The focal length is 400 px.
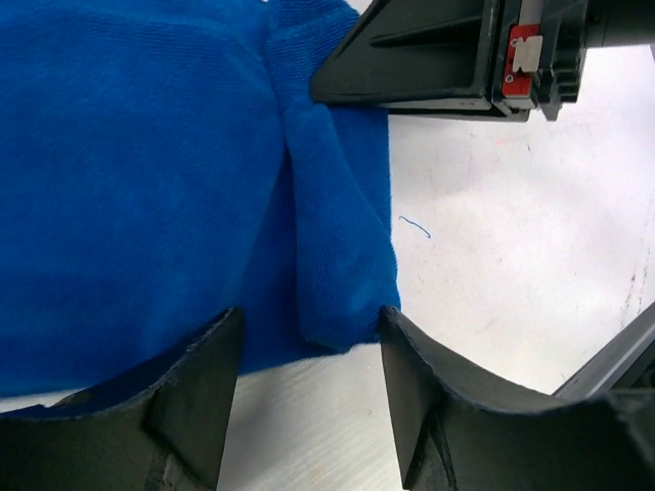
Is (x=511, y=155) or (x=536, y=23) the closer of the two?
(x=536, y=23)

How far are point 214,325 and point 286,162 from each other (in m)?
0.08

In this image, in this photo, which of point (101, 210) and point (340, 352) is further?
point (340, 352)

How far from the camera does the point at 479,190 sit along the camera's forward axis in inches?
9.92

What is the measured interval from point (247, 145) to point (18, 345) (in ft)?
0.33

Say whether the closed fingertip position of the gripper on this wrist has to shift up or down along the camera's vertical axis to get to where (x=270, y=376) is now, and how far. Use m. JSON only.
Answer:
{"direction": "down", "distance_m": 0.028}

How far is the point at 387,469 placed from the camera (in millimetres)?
187

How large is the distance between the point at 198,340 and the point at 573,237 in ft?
0.98

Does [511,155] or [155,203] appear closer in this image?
[155,203]

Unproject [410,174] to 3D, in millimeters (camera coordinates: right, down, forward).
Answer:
(43, -42, 222)

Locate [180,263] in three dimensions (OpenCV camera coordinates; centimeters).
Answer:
(-5.4, 0.5, 13.9)

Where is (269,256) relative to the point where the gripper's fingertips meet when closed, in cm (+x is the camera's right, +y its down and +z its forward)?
(-1.8, -2.1, 1.4)

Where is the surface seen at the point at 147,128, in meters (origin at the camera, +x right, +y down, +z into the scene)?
(-0.065, -0.042, 0.139)

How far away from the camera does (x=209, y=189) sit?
0.15 meters

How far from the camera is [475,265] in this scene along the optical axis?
0.24m

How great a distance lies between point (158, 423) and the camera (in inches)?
2.88

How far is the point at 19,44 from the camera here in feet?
0.41

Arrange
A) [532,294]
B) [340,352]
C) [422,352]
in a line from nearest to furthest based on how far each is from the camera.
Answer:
[422,352] < [340,352] < [532,294]

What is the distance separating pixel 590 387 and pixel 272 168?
0.910ft

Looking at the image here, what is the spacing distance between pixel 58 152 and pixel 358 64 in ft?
0.36

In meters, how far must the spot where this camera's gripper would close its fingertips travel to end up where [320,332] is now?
0.01

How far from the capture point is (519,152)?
282 mm

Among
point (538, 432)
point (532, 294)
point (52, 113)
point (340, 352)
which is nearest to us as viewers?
point (538, 432)

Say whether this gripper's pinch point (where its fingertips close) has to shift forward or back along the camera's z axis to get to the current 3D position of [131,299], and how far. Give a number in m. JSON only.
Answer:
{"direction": "back", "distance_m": 0.019}

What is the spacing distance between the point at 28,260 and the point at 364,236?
111mm

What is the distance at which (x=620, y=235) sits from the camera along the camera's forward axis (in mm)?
348

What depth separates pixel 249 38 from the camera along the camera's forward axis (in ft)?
0.54
